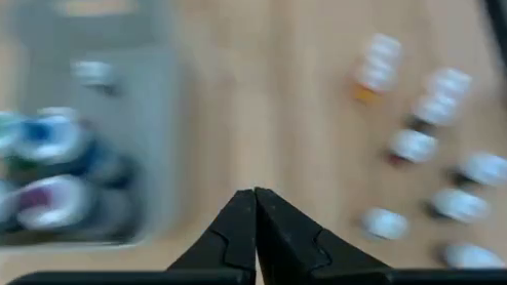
### Teleop here, how wide is the white cap near (385, 224) so I can set the jaws? Give it in cm. Reply in plain English.
I'd put it at 2.0 centimetres.

